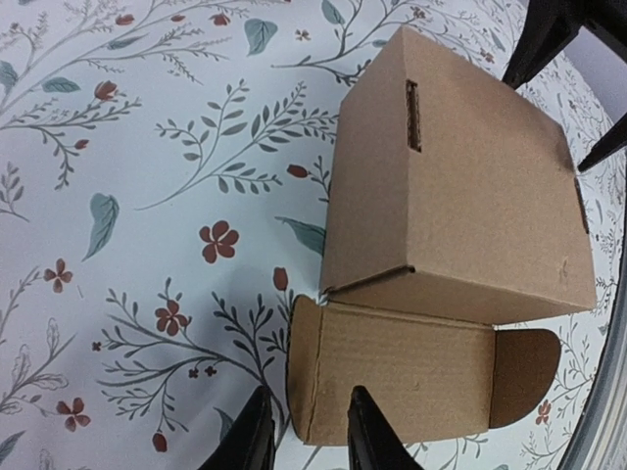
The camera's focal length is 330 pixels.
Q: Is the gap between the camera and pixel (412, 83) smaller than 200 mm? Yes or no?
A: Yes.
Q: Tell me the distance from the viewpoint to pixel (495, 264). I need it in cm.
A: Approximately 9.1 cm.
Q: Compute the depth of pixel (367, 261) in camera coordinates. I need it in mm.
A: Approximately 99 mm.
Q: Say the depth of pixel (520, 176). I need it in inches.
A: Approximately 4.3 in.
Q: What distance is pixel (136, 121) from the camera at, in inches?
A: Approximately 5.2 in.
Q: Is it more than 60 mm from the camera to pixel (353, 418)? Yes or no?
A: Yes.
